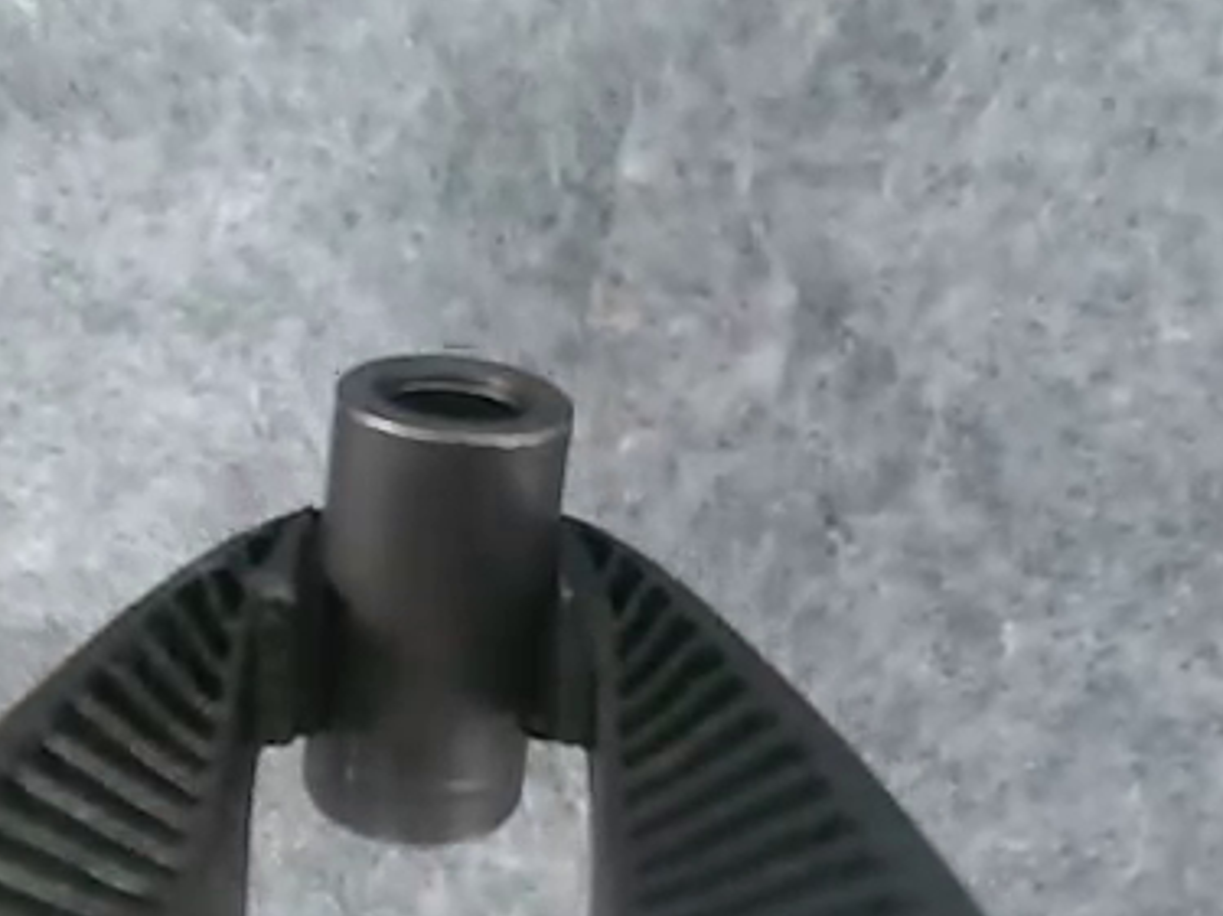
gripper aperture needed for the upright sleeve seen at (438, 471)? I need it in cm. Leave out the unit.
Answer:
1.9
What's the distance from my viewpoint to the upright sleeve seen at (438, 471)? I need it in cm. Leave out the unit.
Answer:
11.5
